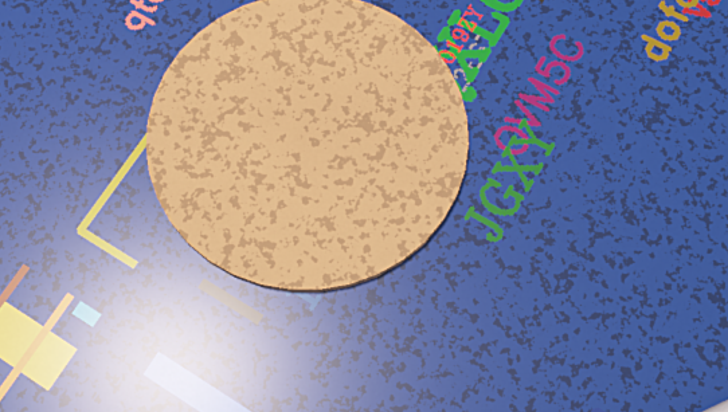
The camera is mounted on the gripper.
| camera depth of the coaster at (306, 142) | 268 mm |
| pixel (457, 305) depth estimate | 257 mm |
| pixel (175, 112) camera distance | 270 mm |
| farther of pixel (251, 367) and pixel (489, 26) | pixel (489, 26) |
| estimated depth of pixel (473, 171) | 272 mm |
